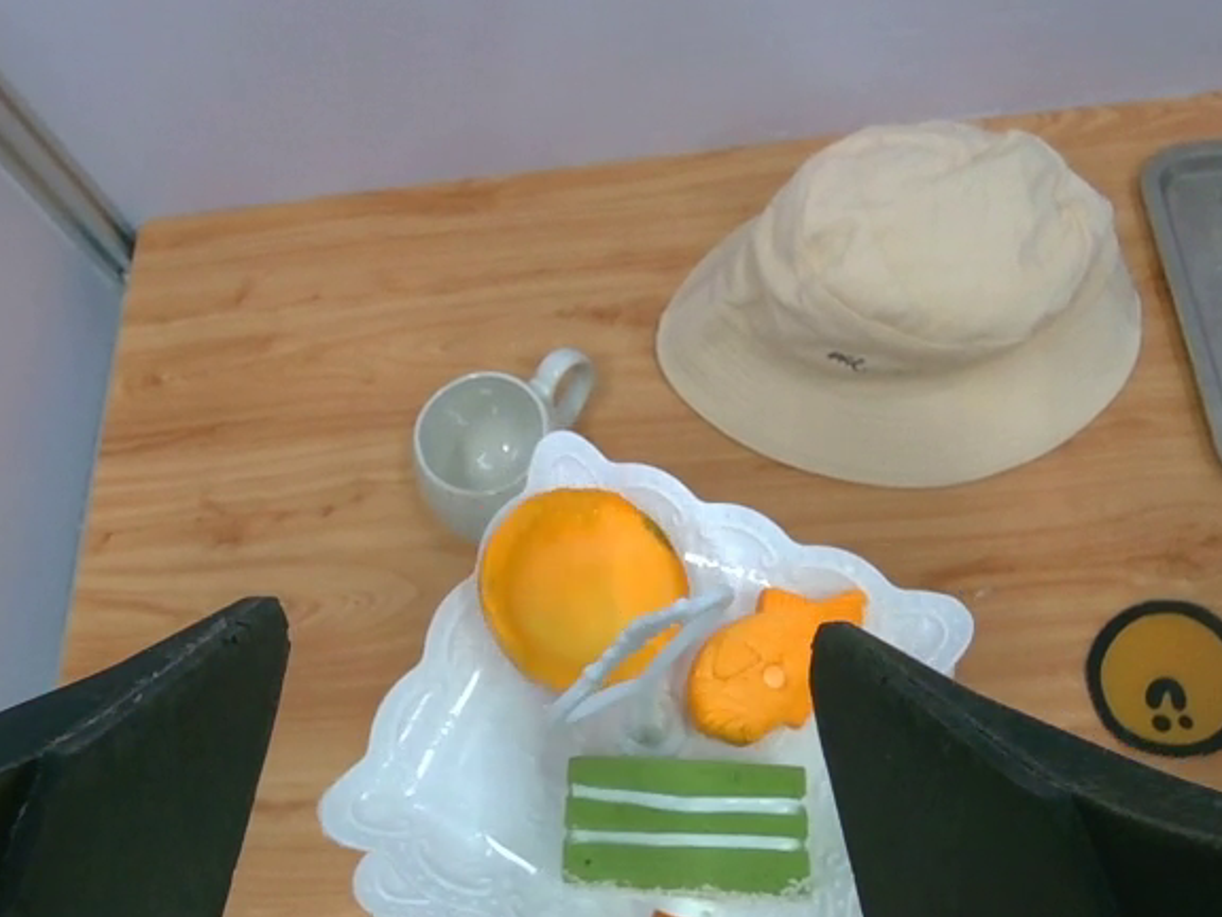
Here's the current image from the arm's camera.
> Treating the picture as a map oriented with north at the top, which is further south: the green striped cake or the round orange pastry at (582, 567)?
the green striped cake
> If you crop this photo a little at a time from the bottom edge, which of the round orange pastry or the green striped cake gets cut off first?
the green striped cake
